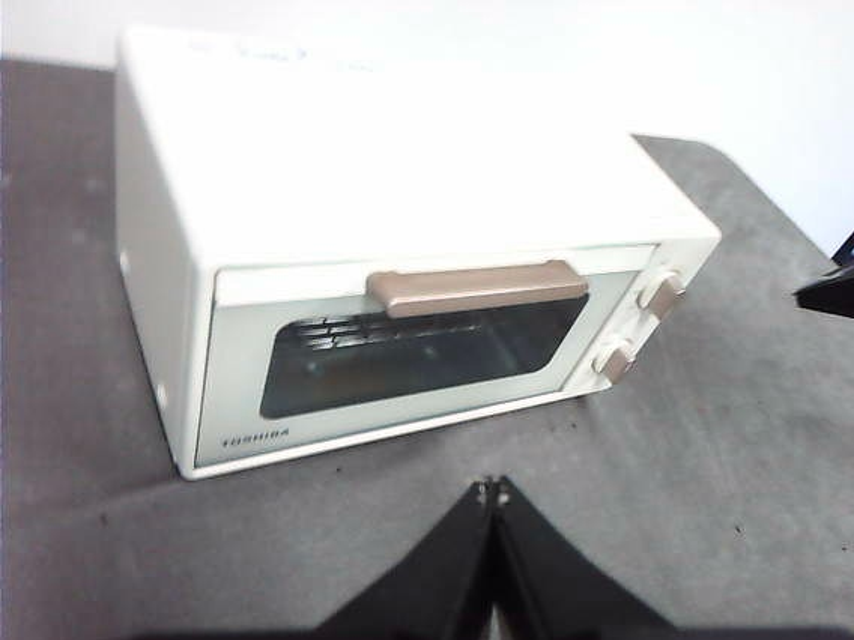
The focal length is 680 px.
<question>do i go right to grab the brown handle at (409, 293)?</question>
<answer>no</answer>
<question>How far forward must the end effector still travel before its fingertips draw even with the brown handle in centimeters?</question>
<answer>about 22.8 cm</answer>
